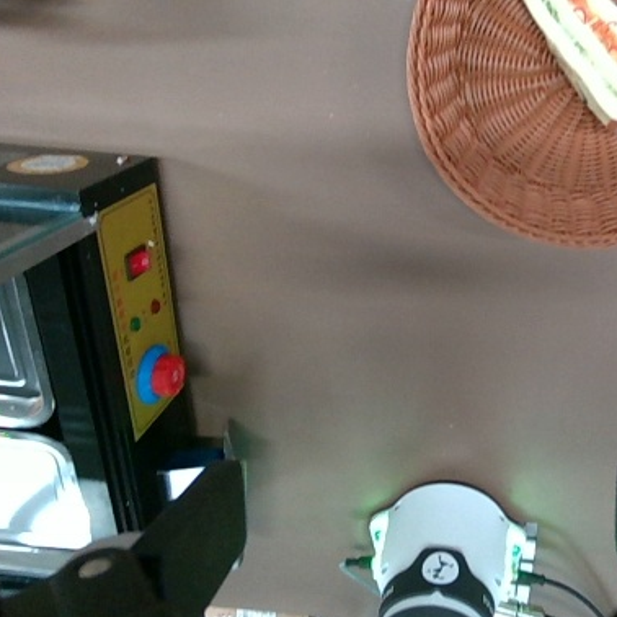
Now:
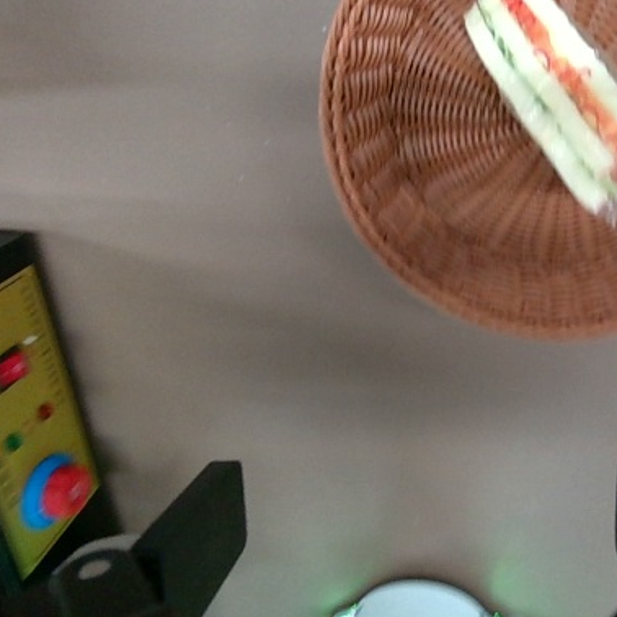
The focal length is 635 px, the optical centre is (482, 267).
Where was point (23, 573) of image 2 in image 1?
[136, 436]
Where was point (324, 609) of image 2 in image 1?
[364, 511]
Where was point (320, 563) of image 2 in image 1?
[364, 466]
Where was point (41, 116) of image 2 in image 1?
[177, 61]
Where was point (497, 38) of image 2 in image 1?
[545, 1]
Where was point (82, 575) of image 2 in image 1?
on the gripper
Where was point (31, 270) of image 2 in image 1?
[154, 187]
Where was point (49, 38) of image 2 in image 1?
out of view
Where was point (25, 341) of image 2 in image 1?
[148, 243]
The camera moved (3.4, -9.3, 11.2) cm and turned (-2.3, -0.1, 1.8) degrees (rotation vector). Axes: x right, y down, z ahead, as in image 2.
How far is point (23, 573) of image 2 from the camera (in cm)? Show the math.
In image 1: (136, 436)
Lens distortion: small
Without the rotation = (136, 436) rotated by (2.3, 0.1, -1.8) degrees = (146, 419)
Parallax in y = 419 − 573 = -154 px
Pixels from centre = 419 − 267 = 152 px
Depth = (focal length × move down − pixels from centre × move ahead) ÷ parallax = (635 × (-9.3) − 152 × 11.2) ÷ (-154) = (-5905.5 − 1702.4) ÷ (-154) = -7607.9 ÷ (-154) = 49.4 cm
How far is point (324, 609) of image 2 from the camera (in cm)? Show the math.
In image 1: (364, 511)
Lens distortion: small
Without the rotation = (364, 511) rotated by (2.3, 0.1, -1.8) degrees = (374, 486)
Parallax in y = 486 − 609 = -123 px
Pixels from centre = 486 − 267 = 219 px
Depth = (focal length × move down − pixels from centre × move ahead) ÷ parallax = (635 × (-9.3) − 219 × 11.2) ÷ (-123) = (-5905.5 − 2452.8) ÷ (-123) = -8358.3 ÷ (-123) = 68.0 cm
